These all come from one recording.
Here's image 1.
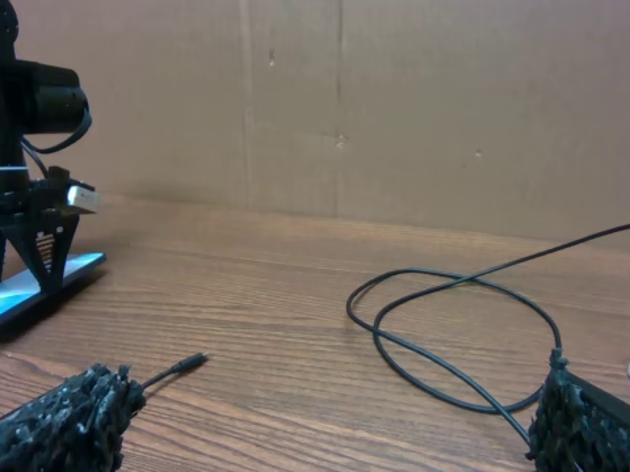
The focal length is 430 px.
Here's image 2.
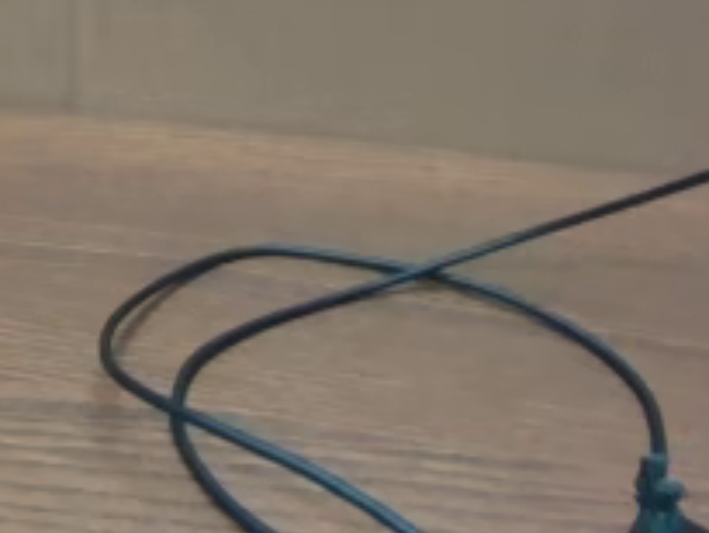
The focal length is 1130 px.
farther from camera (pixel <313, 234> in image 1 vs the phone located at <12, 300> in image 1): pixel <313, 234> in image 1
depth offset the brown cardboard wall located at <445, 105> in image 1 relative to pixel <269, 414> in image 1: 9 inches
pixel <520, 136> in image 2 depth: 25 inches
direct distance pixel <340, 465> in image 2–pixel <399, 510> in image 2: 1 inch
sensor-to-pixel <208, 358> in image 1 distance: 15 inches
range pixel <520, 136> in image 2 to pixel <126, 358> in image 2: 11 inches
